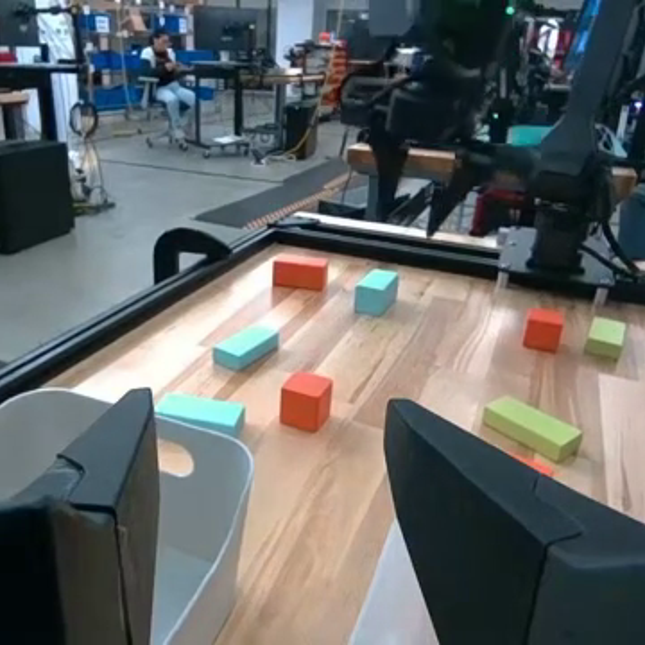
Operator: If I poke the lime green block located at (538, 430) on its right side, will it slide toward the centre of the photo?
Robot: Yes.
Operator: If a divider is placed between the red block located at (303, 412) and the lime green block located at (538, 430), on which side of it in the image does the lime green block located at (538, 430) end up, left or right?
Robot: Right.
